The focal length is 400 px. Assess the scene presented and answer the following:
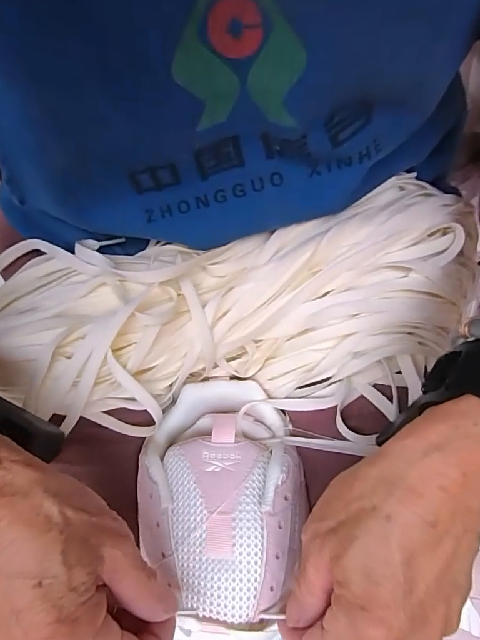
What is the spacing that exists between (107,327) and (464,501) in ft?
0.67

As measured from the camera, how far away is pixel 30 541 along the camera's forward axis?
0.14m

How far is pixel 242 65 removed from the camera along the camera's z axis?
0.729 ft

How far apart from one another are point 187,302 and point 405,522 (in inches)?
6.95

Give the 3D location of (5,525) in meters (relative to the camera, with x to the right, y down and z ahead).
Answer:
(-0.093, 0.081, 0.143)

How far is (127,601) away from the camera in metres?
0.17

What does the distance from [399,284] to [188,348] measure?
141 mm

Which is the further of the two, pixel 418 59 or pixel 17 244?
pixel 17 244

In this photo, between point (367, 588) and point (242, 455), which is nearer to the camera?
point (367, 588)

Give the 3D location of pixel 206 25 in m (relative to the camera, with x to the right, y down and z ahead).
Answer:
(-0.016, -0.130, 0.205)

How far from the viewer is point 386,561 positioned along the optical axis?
0.15 m

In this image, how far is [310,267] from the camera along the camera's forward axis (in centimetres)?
26.4

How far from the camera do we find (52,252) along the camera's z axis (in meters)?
0.29

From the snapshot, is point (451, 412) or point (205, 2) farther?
point (205, 2)

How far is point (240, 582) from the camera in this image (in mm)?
204

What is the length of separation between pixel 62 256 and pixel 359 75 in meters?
0.21

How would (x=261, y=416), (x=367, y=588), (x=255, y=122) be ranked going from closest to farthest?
(x=367, y=588)
(x=255, y=122)
(x=261, y=416)

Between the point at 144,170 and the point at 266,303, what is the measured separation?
0.11m

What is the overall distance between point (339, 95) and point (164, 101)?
0.09 metres

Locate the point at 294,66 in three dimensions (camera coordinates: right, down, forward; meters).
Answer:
(0.024, -0.115, 0.210)

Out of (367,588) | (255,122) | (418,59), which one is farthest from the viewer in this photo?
(255,122)

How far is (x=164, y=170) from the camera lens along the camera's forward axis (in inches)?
10.07

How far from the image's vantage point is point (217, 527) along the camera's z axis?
0.22 m
